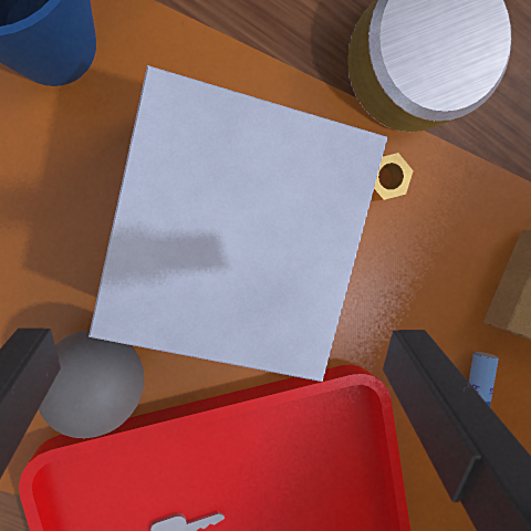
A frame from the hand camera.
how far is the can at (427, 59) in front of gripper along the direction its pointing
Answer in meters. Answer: about 0.148 m
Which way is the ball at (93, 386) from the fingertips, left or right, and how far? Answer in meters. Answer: left: 0.063 m
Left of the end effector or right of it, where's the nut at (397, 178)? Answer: right
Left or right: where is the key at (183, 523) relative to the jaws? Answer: left
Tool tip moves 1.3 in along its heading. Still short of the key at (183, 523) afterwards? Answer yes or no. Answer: yes
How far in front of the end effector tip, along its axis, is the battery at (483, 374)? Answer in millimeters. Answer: about 106 mm
